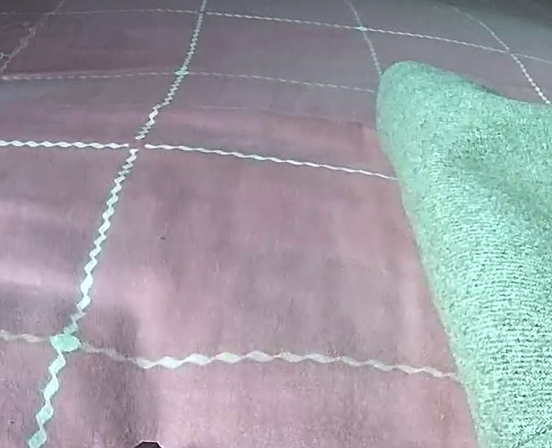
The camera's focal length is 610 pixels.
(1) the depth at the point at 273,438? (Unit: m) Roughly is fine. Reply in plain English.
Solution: Close to 0.15m.
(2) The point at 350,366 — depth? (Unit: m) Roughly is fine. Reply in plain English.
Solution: It's 0.18m away.
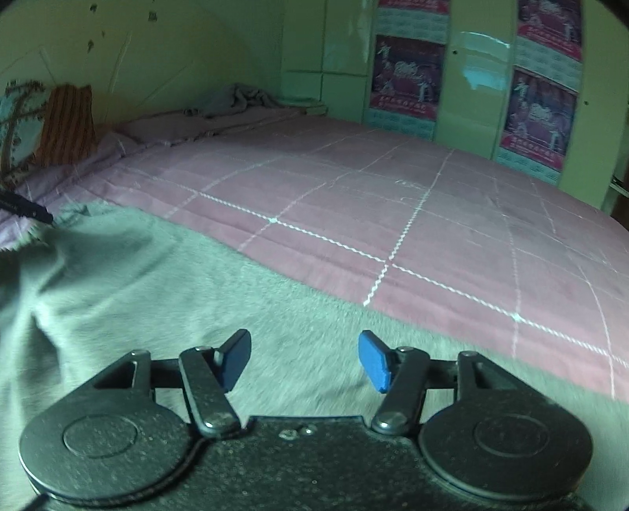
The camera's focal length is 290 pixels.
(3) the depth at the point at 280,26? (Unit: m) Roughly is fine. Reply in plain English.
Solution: Close to 1.29m.
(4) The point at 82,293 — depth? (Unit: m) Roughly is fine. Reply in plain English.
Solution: It's 0.22m away.
